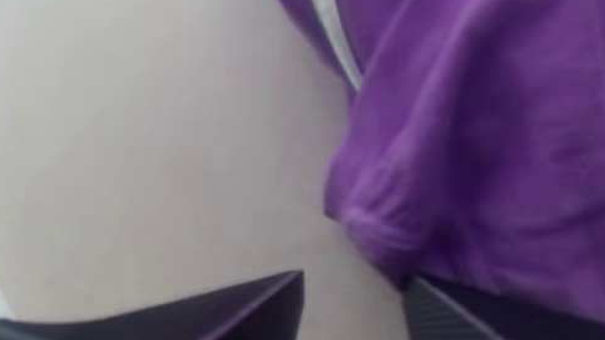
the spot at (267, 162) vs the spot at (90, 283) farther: The spot at (90, 283).
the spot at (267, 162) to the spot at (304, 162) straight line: 0.5 inches.
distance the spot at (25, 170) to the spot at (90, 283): 2.7 inches.
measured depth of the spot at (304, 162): 5.8 inches.
